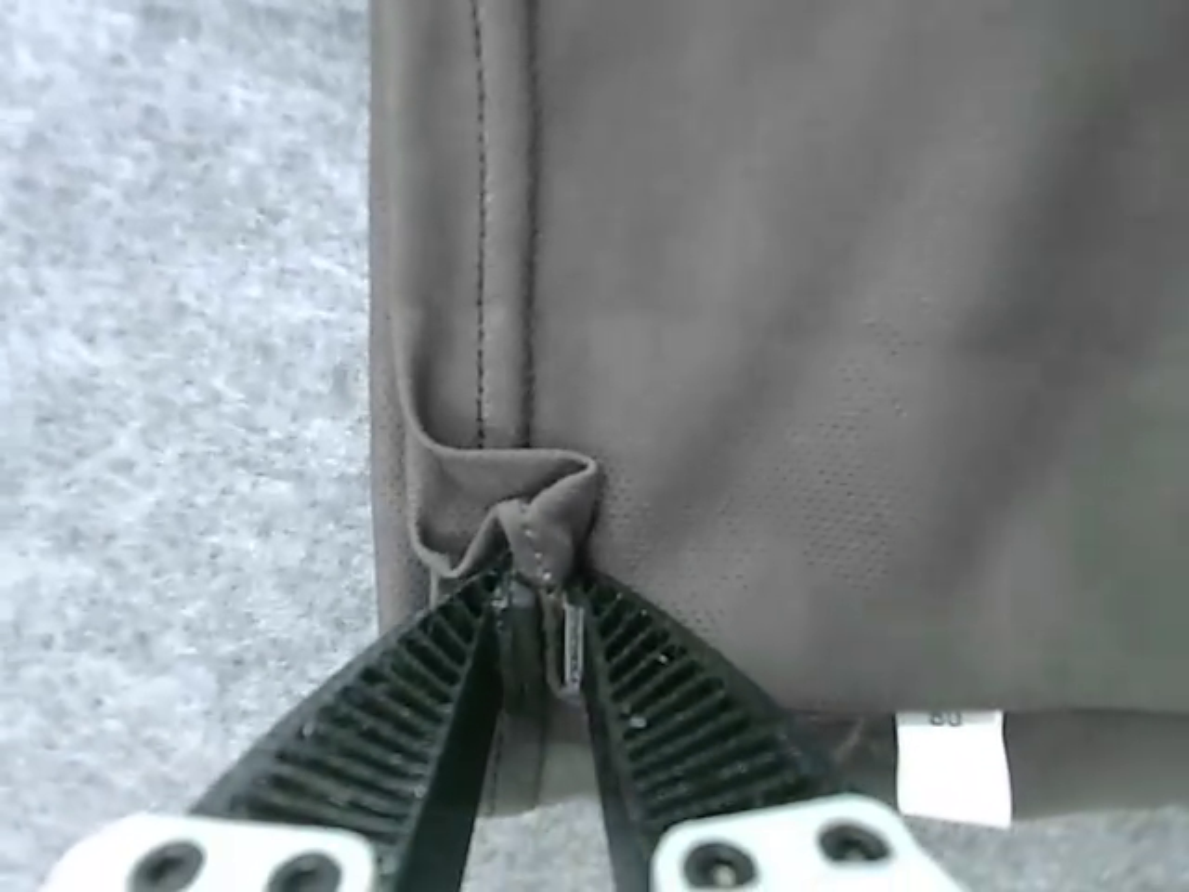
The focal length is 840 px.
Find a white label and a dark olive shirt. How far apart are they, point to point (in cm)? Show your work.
White label: pixel (948, 762), depth ≈ 12.6 cm
Dark olive shirt: pixel (799, 333), depth ≈ 11.3 cm
Offset across the image ≈ 6.7 cm
Depth offset = 12.6 - 11.3 = 1.3 cm
Distance = √(offset across the image² + depth offset²) = √(6.7² + 1.3²) = 6.8 cm
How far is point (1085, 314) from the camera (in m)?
0.112
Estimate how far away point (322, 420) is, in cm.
12.2
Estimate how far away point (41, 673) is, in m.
0.133
